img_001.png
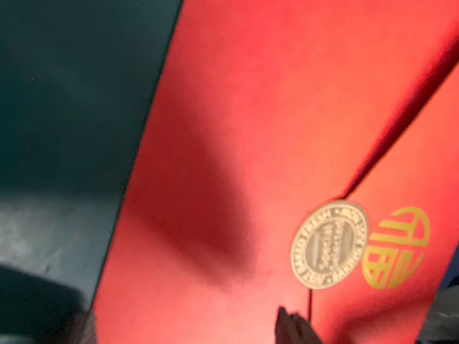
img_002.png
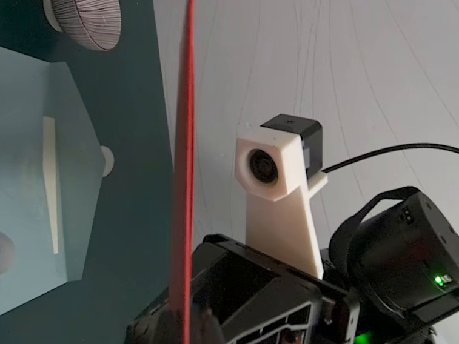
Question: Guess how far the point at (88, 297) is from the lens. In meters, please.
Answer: Roughly 0.467 m.

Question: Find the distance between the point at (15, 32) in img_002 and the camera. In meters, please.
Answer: 0.370 m.

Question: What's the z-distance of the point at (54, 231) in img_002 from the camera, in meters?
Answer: About 0.412 m.

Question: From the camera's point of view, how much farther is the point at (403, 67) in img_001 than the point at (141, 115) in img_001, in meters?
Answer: That's about 0.024 m.

